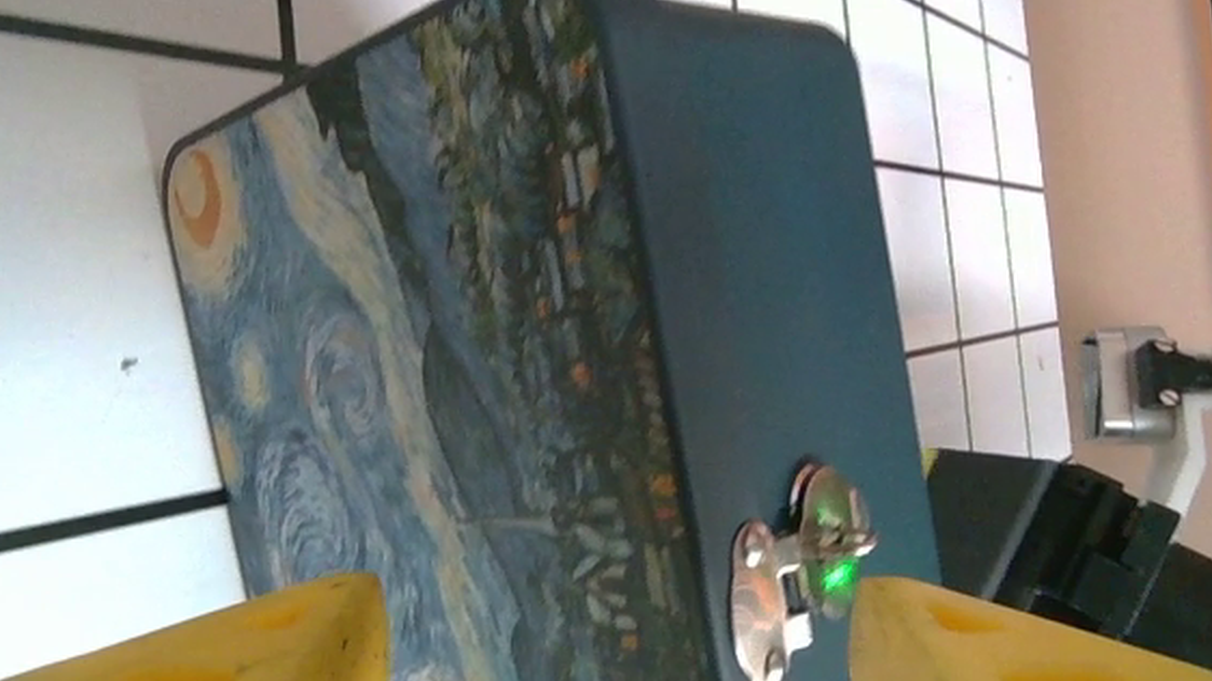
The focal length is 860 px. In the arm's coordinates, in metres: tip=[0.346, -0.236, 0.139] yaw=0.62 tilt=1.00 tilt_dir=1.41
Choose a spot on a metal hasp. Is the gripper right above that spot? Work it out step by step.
Metal hasp: pixel (794, 572)
Where the gripper would land: (167, 540)
Offset right in the image ≈ 0.034 m
Offset up in the image ≈ 0.001 m
Image right, in the arm's axes = (cos(yaw), sin(yaw)) = (cos(0.62), sin(0.62)) = (0.814, 0.581)
Image up, in the arm's axes = (-sin(yaw), cos(yaw)) = (-0.581, 0.814)
Move = offset right × image right + offset up × image up = 0.034 × (0.814, 0.581) + 0.001 × (-0.581, 0.814) = (0.027, 0.021) m
Goal = tip + move = (0.346, -0.236) + (0.027, 0.021) = (0.373, -0.215) m
Distance to move = √(0.027² + 0.021²) = 0.034 m
Lined up (within 0.02 m)? 0.034 ≥ 0.02, so no
